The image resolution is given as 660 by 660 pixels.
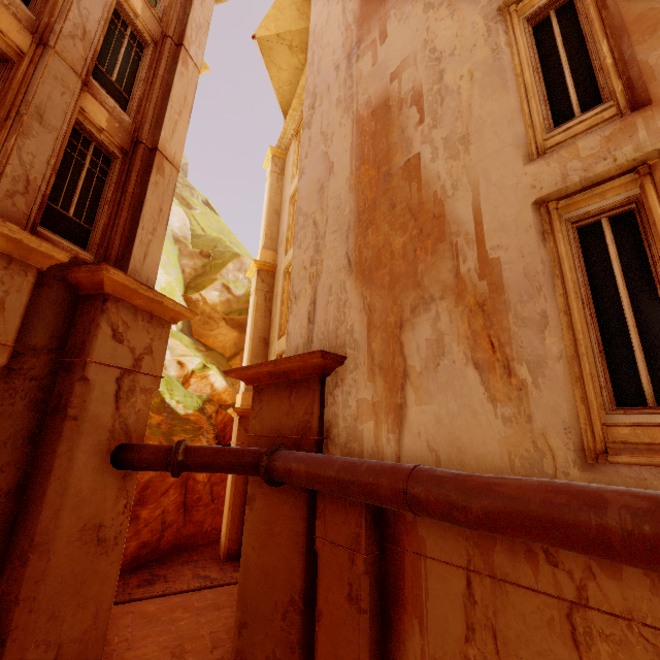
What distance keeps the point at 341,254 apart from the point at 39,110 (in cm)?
611

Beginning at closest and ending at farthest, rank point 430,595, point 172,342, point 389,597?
point 430,595 → point 389,597 → point 172,342

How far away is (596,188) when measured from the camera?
4.03 metres

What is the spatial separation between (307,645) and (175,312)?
7068 millimetres

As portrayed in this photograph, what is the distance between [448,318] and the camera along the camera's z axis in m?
4.86

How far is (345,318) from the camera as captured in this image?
6434 mm

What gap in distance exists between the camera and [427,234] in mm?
5488

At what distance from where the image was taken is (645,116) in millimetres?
3699

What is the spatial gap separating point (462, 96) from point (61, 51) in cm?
769

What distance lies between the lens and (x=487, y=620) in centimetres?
360

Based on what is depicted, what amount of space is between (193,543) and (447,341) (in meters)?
14.5

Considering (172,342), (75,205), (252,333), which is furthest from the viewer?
(172,342)

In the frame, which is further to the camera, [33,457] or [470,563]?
[33,457]

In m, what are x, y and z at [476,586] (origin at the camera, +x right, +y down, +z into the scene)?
(1.67, 2.91, 3.74)

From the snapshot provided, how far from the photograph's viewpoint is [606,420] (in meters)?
3.54

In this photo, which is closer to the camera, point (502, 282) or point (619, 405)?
point (619, 405)

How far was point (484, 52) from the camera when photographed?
5527 millimetres

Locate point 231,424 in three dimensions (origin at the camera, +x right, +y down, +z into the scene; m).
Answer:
(-5.26, 5.04, 17.62)

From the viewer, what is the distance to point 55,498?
557cm

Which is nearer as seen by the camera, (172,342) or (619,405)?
(619,405)

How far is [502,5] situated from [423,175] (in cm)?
297

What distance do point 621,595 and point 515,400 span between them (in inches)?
73.5

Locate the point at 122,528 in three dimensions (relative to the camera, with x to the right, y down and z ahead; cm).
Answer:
(-424, 405, 673)
